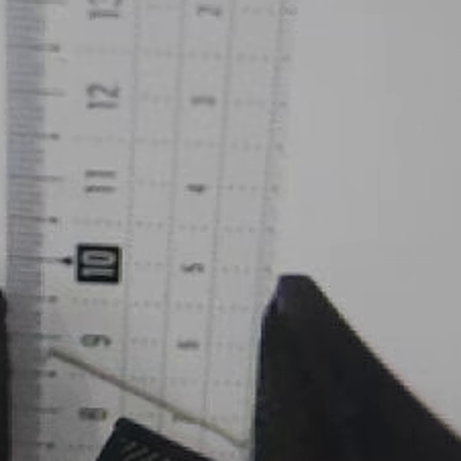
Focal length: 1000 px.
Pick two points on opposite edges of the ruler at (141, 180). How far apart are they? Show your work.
Real size ≈ 2.9 cm
Edges: (9, 180), (278, 180)
Size in pixels = 278 − 9 = 269 px
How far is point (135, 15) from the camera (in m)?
0.098
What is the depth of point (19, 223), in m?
0.108
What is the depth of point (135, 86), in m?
0.101
